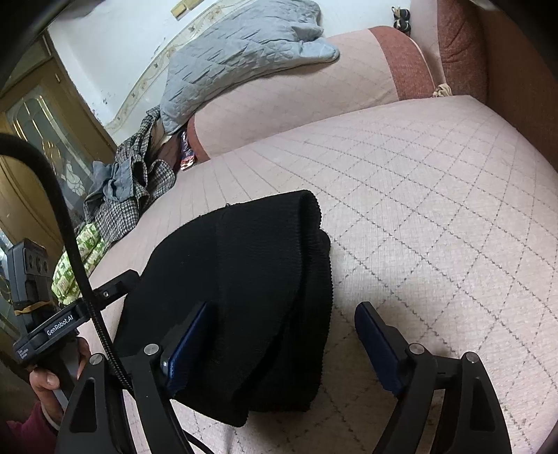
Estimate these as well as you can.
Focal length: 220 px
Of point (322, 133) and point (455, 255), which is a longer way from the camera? Point (322, 133).
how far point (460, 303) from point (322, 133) 35.3 centimetres.
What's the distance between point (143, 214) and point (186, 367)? 68.4 centimetres.
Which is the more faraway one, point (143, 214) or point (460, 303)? Point (143, 214).
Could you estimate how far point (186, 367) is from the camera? 7.4 centimetres.
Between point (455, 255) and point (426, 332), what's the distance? 6.0 centimetres.
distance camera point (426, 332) 9.5 centimetres.
